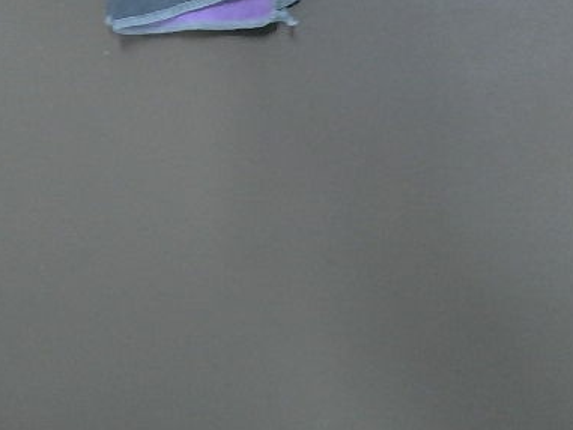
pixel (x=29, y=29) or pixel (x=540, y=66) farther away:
Pixel (x=29, y=29)
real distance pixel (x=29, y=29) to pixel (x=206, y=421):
28.5 cm
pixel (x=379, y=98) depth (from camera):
40.0 cm
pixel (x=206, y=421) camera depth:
44.6 cm
